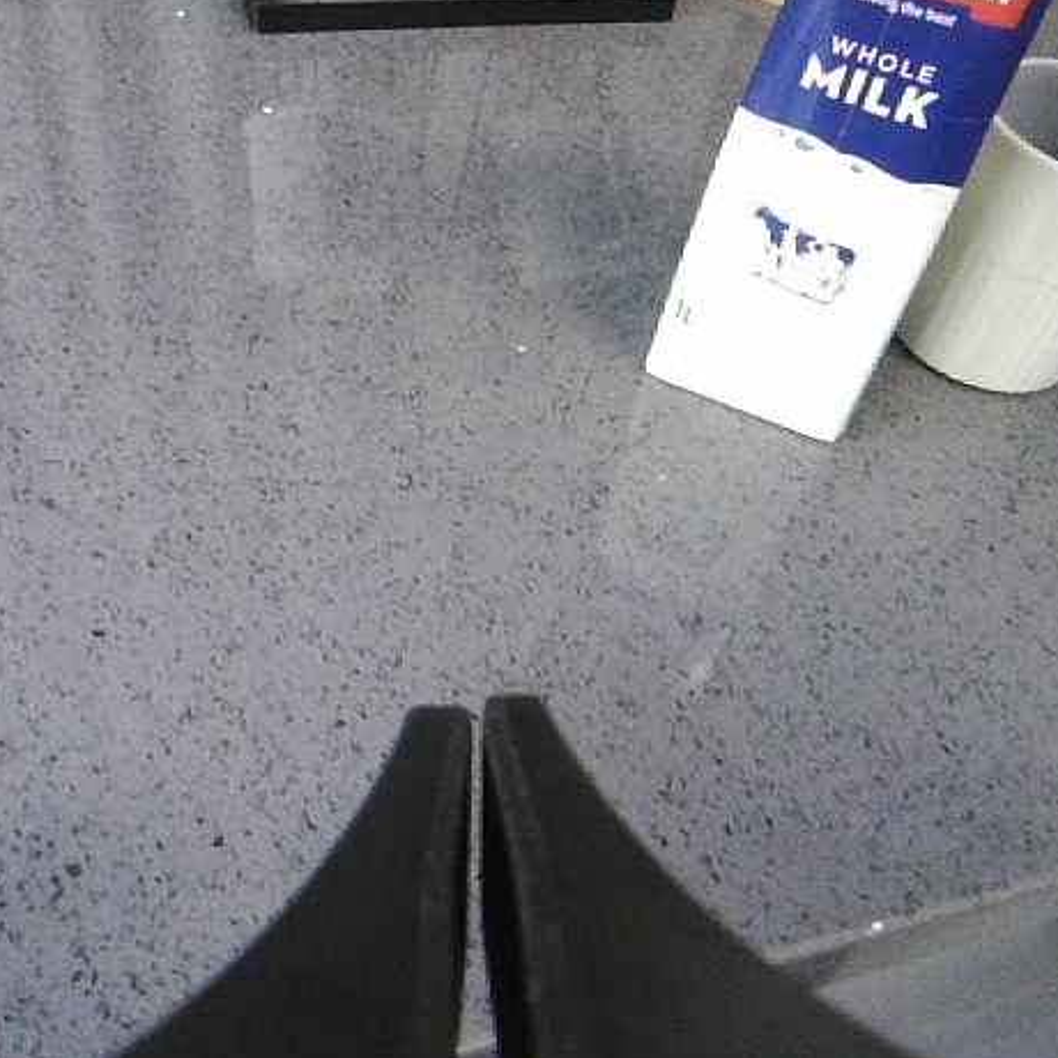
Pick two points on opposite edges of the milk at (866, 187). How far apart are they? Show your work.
Actual size ≈ 7.1 cm
Edge pixels: (731, 124), (943, 223)
Size in pixels = √((943 - 731)² + (223 - 124)²) = 234 px
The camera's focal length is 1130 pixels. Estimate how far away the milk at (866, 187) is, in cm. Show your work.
Depth = focal length × actual size / size in pixels = 1130 × 7.1 / 234 = 34.3 cm
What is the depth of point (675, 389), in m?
0.418
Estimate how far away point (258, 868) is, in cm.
28.4
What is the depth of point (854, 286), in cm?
36.5
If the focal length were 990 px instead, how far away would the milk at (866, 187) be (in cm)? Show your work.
Depth = focal length × actual size / size in pixels = 990 × 7.1 / 234 = 30.0 cm
